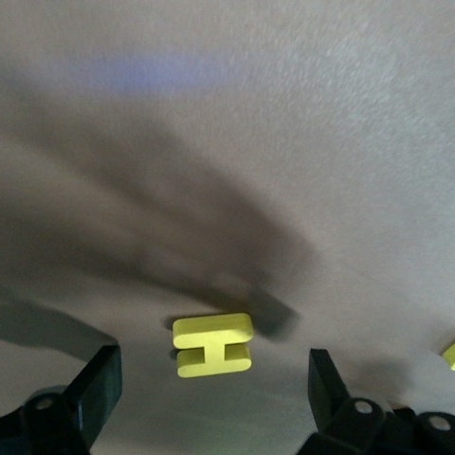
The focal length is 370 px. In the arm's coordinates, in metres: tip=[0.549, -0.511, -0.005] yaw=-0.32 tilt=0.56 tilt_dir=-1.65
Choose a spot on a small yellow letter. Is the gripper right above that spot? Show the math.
Small yellow letter: pixel (210, 340)
Where the gripper would land: (214, 370)
Gap right in the picture ≈ -0.001 m
Gap up in the picture ≈ 0.027 m
Picture right, in the arm's axes = (cos(yaw), sin(yaw)) = (cos(-0.32), sin(-0.32)) = (0.949, -0.315)
Picture up, in the arm's axes = (-sin(yaw), cos(yaw)) = (0.315, 0.949)
Move = gap right · picture right + gap up · picture up = -0.001 · (0.949, -0.315) + 0.027 · (0.315, 0.949) = (0.008, 0.026) m
Target = tip + move = (0.549, -0.511) + (0.008, 0.026) = (0.557, -0.485) m
Length of the move = √(0.008² + 0.026²) = 0.027 m
Lined up (within 0.02 m)? 0.027 ≥ 0.02, so no
